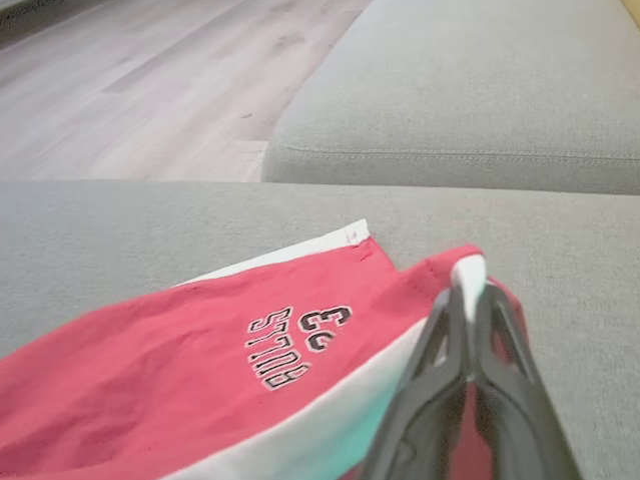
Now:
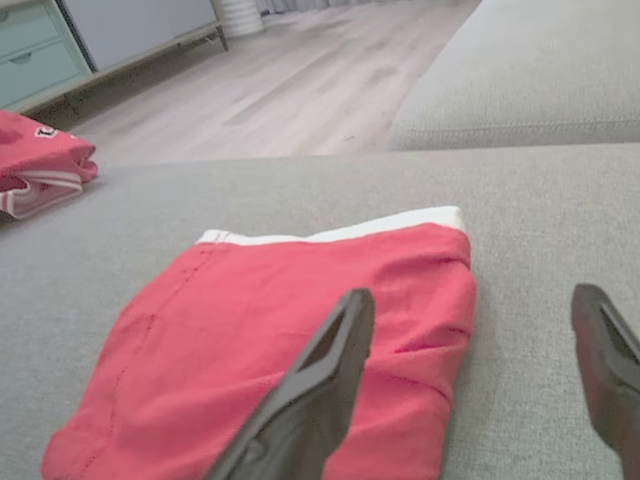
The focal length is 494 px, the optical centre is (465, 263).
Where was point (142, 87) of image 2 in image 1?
[10, 38]
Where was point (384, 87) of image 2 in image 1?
[288, 58]
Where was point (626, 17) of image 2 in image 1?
[524, 28]
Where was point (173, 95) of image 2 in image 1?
[47, 50]
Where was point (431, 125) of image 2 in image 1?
[310, 145]
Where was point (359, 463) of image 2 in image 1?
out of view
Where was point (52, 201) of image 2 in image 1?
out of view
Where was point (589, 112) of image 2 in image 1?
[472, 143]
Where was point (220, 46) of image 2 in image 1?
out of view
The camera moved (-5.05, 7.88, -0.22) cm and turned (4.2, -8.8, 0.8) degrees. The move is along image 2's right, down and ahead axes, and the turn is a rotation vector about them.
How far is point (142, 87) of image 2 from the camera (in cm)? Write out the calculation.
In image 1: (10, 38)
Lens distortion: too large to triangulate
Depth ≈ 244.0 cm
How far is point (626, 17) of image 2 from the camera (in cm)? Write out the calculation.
In image 1: (524, 28)
Lens distortion: small
Without the rotation = (524, 28) rotated by (-4.2, 8.8, -0.8) degrees = (597, 64)
Shift in y = 64 - 17 = 47 px
Pixels from centre = 64 - 263 = -199 px
Depth = (focal length * move down - pixels from centre * move ahead) / shift = (494 * 7.88 - (-199) * (-0.22)) / 47 = (3892.72 - 43.78) / 47 = 3848.94 / 47 = 81.9 cm
